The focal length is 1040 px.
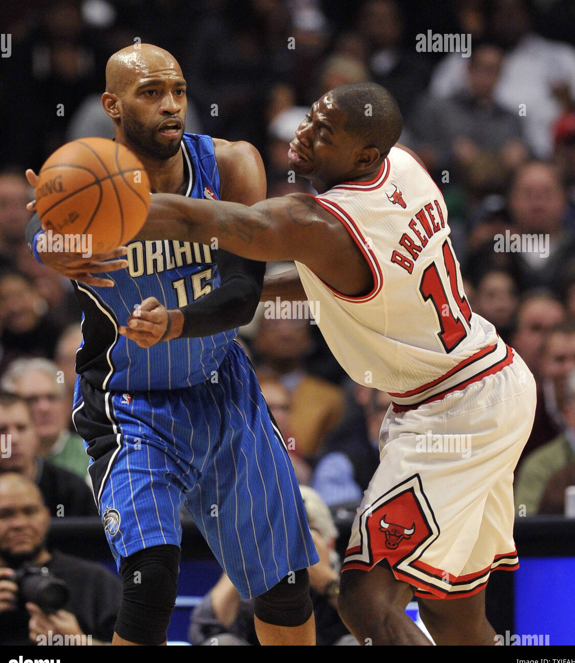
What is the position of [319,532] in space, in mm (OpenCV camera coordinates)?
(138, 868, 4461)

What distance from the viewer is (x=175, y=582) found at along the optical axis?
10.8ft

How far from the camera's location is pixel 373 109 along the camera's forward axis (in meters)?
3.33

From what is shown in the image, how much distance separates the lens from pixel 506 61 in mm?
8749

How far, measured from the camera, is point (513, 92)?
867cm

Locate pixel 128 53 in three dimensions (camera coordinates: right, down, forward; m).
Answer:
(-0.52, -0.91, 3.40)

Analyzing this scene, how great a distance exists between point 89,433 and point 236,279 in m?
0.76

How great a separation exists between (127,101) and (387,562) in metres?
1.72

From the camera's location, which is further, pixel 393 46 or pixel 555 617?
pixel 393 46

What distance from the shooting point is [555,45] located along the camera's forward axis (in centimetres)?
885

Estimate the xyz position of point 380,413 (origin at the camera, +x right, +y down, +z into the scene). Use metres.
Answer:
(0.50, 0.44, 5.59)

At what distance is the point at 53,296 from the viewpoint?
22.4 feet

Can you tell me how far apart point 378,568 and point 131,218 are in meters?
1.39

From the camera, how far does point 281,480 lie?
3.59 m

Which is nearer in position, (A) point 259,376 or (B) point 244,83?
(A) point 259,376

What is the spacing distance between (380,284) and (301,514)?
89 centimetres

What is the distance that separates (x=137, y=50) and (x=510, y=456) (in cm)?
183

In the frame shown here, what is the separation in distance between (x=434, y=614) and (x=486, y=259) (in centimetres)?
361

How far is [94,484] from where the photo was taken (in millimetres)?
3460

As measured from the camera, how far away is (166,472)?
3.40 meters
